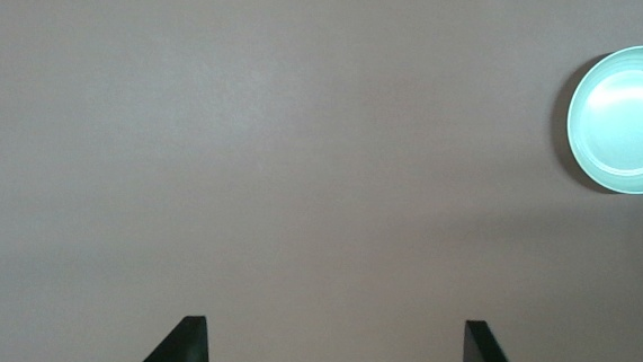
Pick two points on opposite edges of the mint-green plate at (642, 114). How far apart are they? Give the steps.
Physical size ≈ 19.8 cm
Opposite edges: (641, 46), (641, 193)
Apparent size = 193 − 46 = 147 px
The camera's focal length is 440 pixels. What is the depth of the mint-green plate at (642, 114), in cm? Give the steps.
Distance from the camera = focal length × physical size ÷ apparent size = 440 × 19.8 ÷ 147 = 59.3 cm
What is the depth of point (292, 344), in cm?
65.7
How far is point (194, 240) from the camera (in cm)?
64.1
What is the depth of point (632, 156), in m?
0.61
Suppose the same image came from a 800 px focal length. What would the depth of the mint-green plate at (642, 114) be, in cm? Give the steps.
Distance from the camera = focal length × physical size ÷ apparent size = 800 × 19.8 ÷ 147 = 107.8 cm
